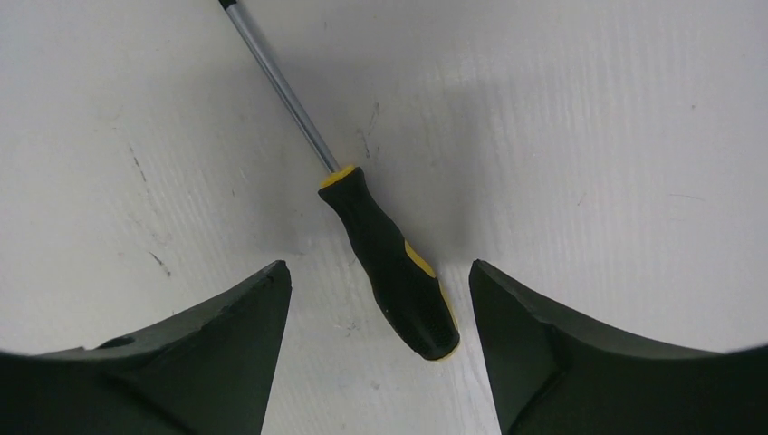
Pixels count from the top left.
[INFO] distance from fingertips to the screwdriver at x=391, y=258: 1.0 centimetres
